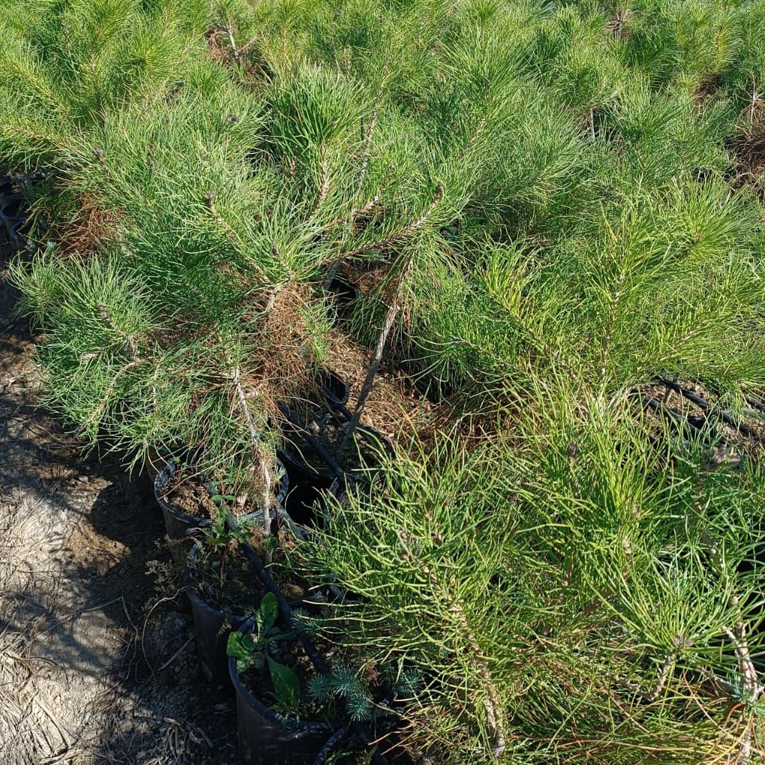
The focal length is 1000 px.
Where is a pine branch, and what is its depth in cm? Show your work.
Location: (376, 354)
Edges: (340, 450), (412, 256)
Apparent span = sqrt((412 - 340)**2 + (450 - 256)**2) = 207 px
Physical span ~ 28.5 cm
Distance = focal length * physical span / apparent span = 1000 * 28.5 / 207 = 137.7 cm
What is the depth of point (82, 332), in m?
1.261
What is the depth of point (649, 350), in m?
1.100
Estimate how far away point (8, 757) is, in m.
1.349
